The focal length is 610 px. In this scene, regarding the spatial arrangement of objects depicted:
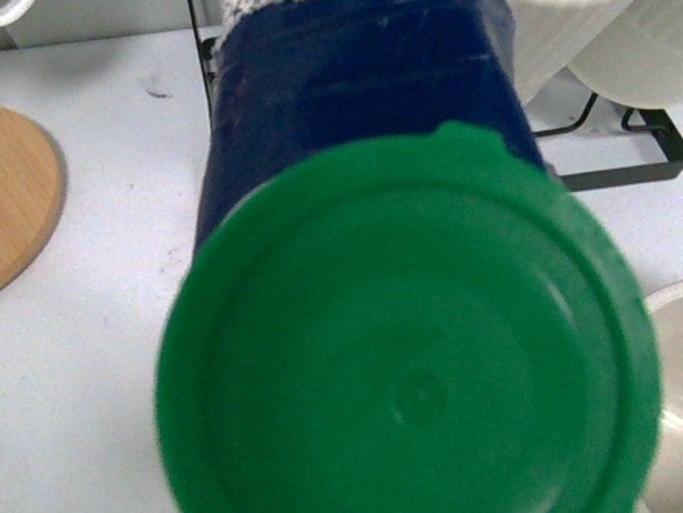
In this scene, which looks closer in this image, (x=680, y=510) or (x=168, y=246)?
(x=680, y=510)

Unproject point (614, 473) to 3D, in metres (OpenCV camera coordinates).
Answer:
(0.023, 0.019, 0.053)

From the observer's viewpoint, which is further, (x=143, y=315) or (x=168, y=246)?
(x=168, y=246)

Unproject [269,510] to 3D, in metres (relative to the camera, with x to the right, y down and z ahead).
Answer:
(-0.006, 0.023, 0.054)

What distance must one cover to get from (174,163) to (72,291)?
0.274ft

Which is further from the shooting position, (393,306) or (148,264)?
(148,264)

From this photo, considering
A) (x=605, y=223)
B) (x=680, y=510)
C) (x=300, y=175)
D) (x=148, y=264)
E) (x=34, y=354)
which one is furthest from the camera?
(x=605, y=223)

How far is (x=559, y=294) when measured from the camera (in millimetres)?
54

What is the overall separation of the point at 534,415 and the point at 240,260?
29 millimetres

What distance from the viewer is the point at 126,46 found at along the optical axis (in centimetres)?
35.4

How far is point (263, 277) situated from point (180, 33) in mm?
348

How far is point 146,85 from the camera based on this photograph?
33.7 centimetres

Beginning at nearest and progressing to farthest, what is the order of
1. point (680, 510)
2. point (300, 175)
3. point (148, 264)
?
point (300, 175) → point (680, 510) → point (148, 264)

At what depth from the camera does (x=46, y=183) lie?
0.278m

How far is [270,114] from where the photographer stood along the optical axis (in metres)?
0.065

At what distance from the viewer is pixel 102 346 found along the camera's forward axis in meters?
0.248

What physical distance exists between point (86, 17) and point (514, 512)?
357mm

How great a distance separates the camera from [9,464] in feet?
0.717

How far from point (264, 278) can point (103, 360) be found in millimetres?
216

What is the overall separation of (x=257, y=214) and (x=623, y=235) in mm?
282

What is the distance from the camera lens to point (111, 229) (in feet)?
0.924

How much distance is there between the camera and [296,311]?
54 millimetres

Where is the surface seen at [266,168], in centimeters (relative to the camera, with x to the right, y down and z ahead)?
(-0.8, -0.9, 6.1)
